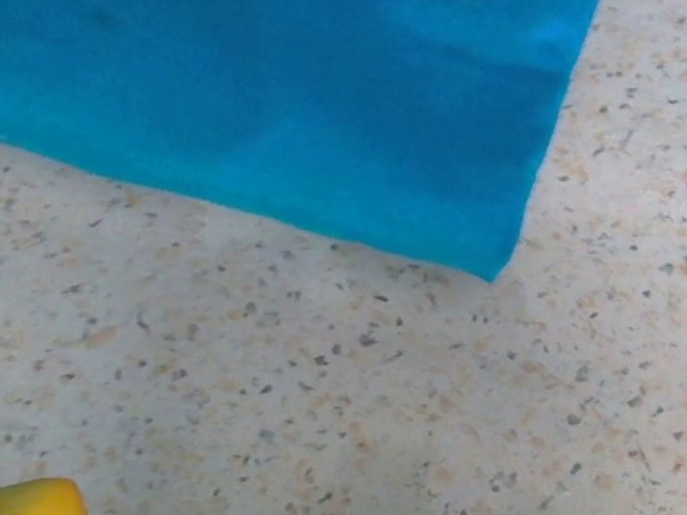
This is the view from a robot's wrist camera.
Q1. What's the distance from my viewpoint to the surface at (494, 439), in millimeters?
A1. 143 millimeters

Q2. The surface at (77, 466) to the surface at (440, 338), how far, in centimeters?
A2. 9.1 centimeters

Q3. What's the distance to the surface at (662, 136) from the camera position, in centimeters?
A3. 17.2 centimeters

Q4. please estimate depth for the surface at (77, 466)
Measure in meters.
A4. 0.145 meters

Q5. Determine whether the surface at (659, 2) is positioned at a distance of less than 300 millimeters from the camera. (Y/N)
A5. Y

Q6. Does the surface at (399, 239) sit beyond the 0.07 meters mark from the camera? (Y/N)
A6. Y

